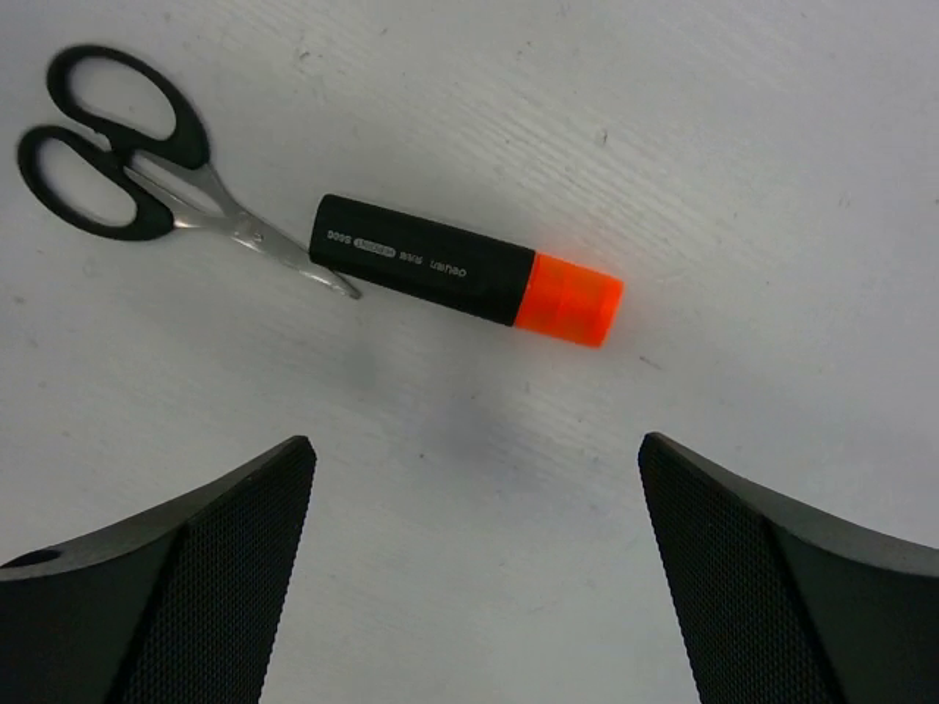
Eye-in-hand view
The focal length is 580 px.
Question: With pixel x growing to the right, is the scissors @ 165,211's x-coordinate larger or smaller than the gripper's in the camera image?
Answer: smaller

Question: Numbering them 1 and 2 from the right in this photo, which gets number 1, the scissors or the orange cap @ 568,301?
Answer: the orange cap

